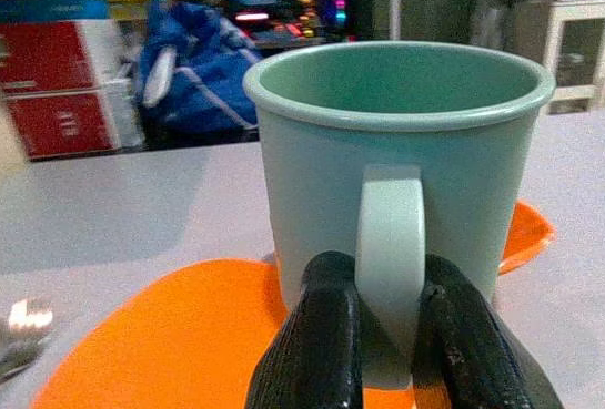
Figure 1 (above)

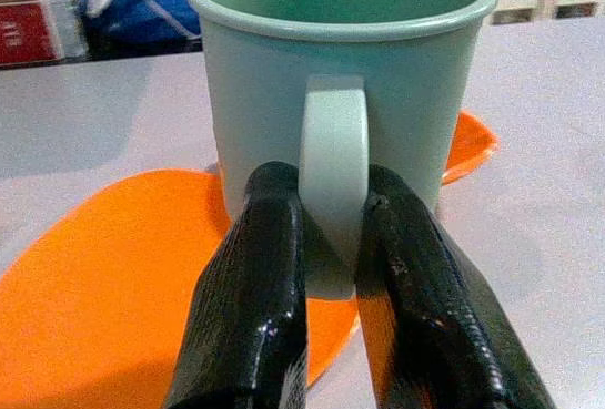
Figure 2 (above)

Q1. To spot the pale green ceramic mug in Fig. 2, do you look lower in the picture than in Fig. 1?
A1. No

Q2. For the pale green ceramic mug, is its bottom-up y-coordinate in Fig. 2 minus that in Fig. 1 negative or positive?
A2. Positive

